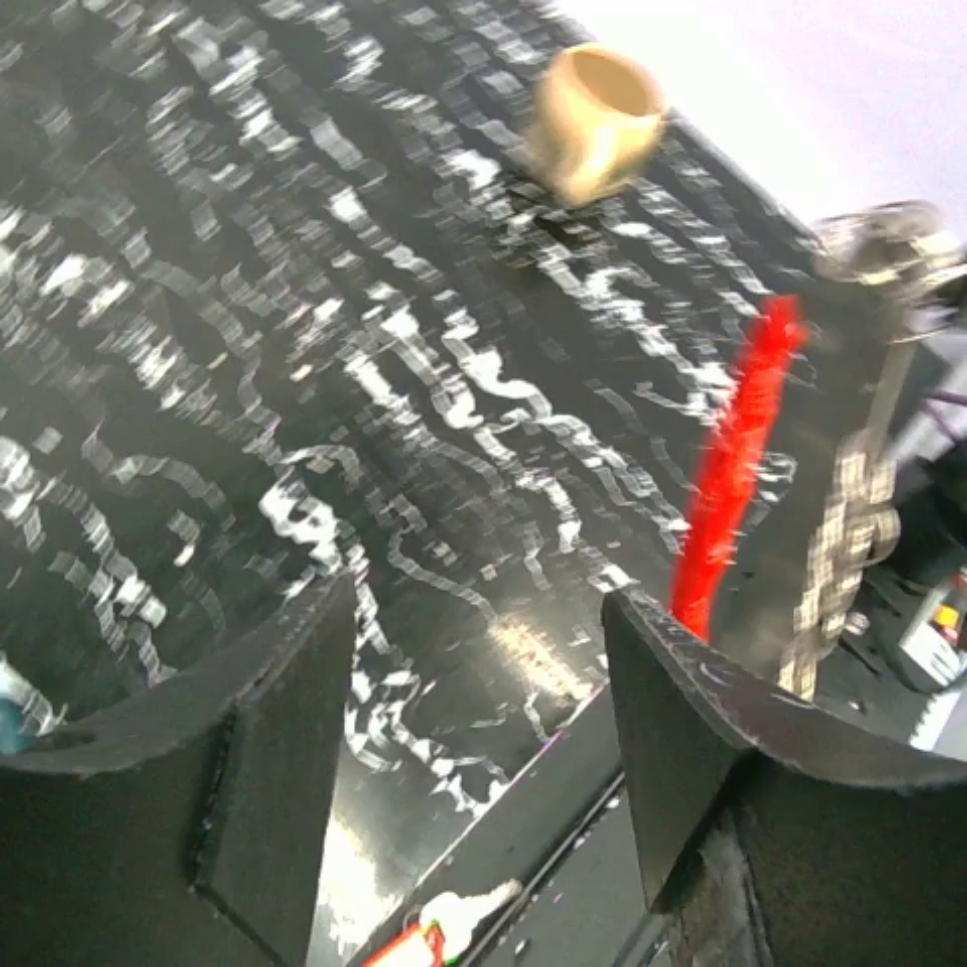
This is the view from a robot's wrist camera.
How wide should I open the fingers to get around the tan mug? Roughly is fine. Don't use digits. four inches
